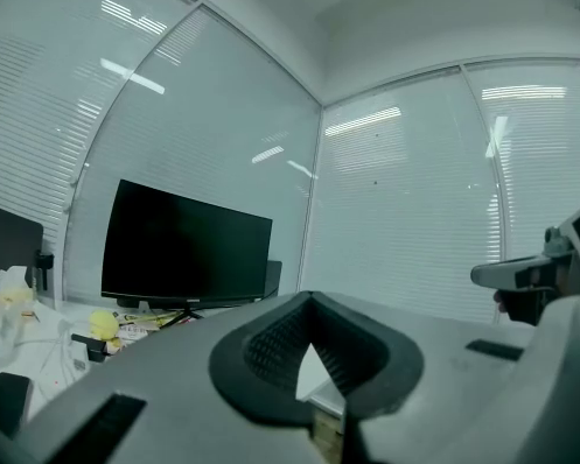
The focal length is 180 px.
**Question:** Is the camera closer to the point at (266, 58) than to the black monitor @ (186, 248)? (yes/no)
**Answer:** no

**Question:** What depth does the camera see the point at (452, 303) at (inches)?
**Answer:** 24.7 in

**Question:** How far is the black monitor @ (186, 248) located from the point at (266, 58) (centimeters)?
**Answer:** 133.1 cm

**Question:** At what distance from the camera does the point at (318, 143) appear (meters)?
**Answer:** 1.329 m

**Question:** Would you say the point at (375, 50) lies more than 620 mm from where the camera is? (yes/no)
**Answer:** yes

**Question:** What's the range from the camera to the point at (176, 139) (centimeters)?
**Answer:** 65.1 cm

